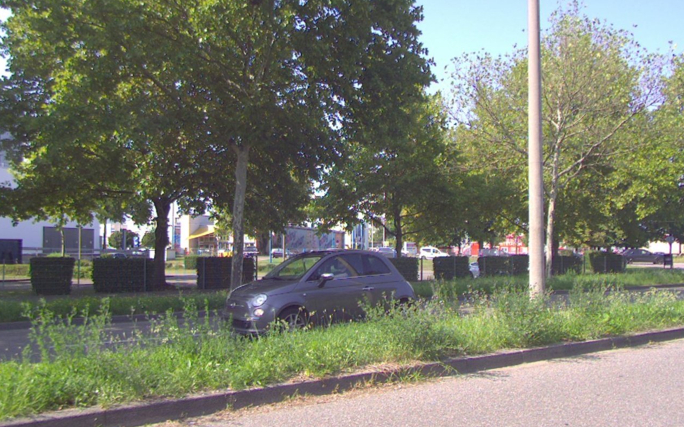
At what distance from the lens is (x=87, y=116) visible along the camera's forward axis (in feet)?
47.2

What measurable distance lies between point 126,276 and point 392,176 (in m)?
15.0

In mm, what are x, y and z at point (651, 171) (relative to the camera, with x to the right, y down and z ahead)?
(17255, -2232, 31805)

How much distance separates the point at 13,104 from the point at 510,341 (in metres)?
18.7

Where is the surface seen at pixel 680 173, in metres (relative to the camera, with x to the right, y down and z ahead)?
(21.05, -2.38, 35.59)

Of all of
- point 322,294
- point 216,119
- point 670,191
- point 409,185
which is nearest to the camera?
point 322,294

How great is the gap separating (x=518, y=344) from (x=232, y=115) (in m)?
10.3

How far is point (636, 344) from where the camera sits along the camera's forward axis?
7.92 metres

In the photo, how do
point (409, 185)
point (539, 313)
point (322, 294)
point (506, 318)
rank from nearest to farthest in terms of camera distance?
point (506, 318)
point (539, 313)
point (322, 294)
point (409, 185)

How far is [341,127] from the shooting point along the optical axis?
1777 centimetres

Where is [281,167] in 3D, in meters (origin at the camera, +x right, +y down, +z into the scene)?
(-2.74, -1.98, 23.79)

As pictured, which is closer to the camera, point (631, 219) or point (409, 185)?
point (409, 185)

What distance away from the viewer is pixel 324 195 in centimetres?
3148

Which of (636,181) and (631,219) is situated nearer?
(636,181)

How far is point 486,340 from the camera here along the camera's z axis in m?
6.81

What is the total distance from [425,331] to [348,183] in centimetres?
2512

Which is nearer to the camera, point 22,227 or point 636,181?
point 636,181

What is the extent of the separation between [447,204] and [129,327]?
23820 millimetres

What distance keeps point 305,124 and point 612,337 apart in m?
13.8

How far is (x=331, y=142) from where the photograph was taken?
20294 mm

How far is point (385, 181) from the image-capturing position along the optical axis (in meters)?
29.1

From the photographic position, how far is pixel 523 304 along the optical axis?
7085 millimetres

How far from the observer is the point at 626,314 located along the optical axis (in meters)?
8.94
